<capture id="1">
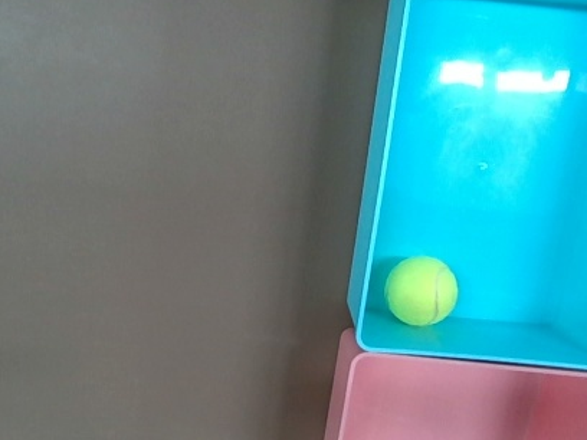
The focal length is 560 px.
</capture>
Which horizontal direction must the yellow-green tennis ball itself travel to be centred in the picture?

left

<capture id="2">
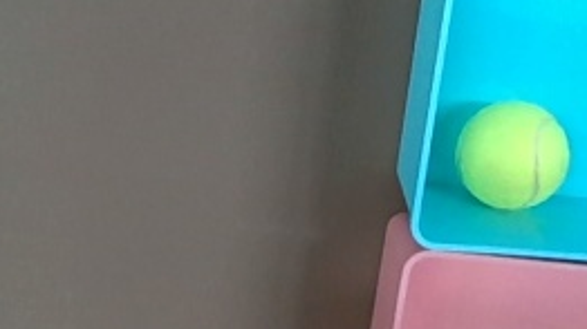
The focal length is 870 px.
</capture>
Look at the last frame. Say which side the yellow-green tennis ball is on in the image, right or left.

right

